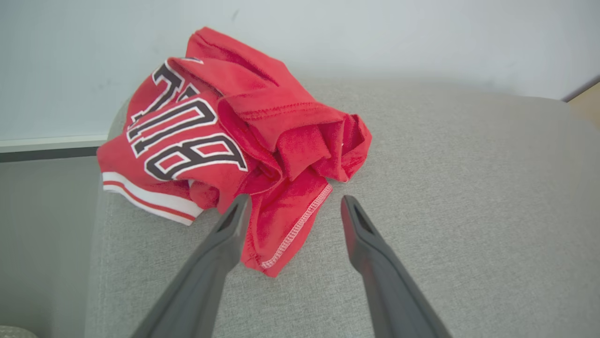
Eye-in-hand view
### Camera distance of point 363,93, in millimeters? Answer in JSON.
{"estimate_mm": 281}

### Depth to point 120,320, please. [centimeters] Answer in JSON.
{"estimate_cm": 15.2}

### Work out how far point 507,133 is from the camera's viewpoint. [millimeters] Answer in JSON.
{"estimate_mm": 300}

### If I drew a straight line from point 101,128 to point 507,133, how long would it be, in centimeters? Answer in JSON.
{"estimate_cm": 71.2}

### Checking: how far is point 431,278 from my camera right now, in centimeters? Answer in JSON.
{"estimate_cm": 18.4}

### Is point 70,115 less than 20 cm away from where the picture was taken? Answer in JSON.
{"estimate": false}

